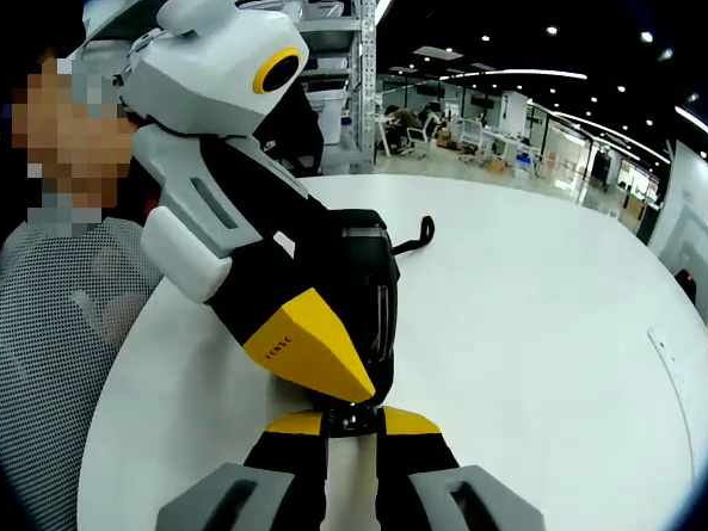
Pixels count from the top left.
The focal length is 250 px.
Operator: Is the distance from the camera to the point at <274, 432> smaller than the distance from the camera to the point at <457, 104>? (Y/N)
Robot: Y
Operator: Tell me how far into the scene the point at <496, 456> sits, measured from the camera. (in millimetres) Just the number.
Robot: 95
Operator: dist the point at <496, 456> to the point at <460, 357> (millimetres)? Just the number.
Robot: 75
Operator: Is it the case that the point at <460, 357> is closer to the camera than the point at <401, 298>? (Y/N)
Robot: Y
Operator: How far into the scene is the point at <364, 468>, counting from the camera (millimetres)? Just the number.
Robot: 98
